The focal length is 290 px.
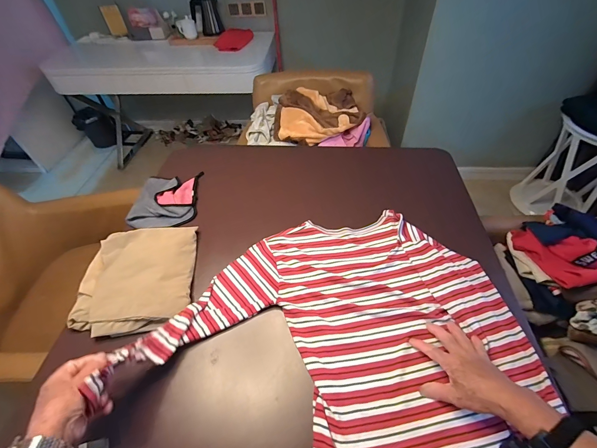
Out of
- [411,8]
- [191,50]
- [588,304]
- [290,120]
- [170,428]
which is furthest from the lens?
[191,50]

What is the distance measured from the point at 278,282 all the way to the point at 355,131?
2.915 ft

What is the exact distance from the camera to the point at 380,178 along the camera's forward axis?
983mm

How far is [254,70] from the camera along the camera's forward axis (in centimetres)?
180.9

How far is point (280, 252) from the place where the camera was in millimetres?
719

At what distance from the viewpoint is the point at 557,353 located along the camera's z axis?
29.90 inches

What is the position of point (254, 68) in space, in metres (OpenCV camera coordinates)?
(-0.278, -0.974, 1.812)

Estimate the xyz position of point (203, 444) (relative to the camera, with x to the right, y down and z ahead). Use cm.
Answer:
(-15.8, 36.7, 48.1)

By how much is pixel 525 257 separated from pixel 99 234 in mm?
1709

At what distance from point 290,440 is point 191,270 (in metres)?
0.410

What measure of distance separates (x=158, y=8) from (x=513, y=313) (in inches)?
103.91

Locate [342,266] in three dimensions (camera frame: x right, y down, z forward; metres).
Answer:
(0.103, 0.099, 0.676)

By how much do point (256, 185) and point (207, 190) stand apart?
0.559ft

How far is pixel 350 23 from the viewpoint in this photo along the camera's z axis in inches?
81.89

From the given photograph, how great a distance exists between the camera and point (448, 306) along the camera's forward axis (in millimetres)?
600

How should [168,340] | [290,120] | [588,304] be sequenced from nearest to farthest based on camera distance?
1. [168,340]
2. [588,304]
3. [290,120]

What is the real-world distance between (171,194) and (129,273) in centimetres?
28.8

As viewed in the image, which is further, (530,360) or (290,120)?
(290,120)

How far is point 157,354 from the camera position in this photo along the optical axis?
20.99 inches

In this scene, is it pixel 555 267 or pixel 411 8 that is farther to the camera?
pixel 411 8

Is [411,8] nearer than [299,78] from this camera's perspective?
No

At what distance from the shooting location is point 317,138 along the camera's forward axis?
127.6cm

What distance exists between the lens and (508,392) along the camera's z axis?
0.411 metres
